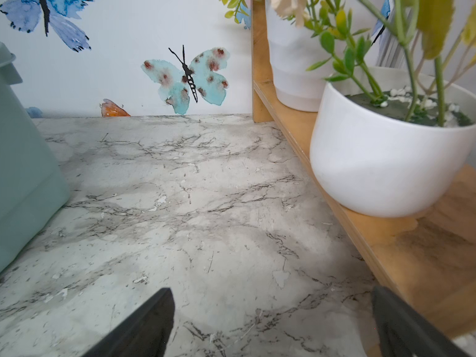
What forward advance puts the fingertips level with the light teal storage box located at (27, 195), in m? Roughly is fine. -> About 0.10 meters.
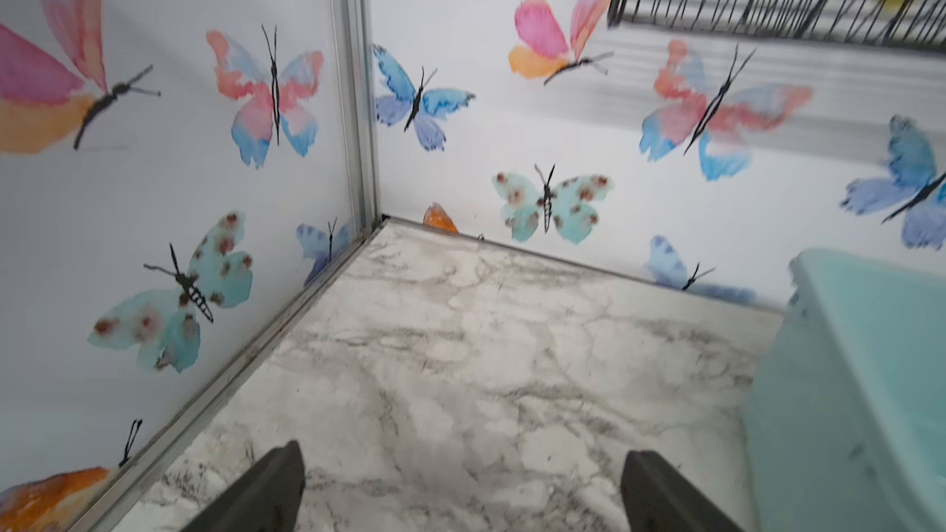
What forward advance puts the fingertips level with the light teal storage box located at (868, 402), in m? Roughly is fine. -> About 0.05 meters.
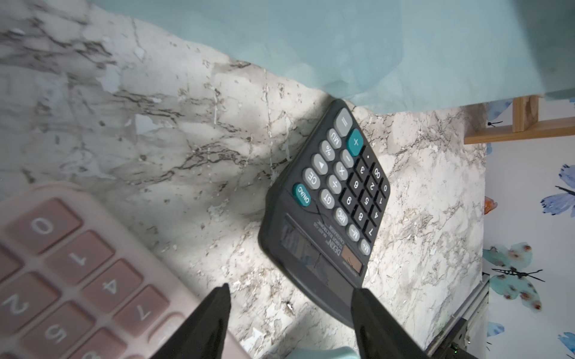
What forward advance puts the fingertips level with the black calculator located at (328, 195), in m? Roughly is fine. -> About 0.06 meters.
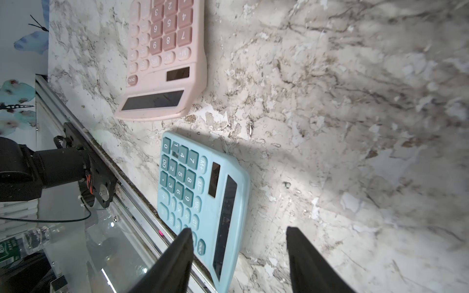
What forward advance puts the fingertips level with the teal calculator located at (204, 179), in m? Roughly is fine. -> About 0.06 meters.
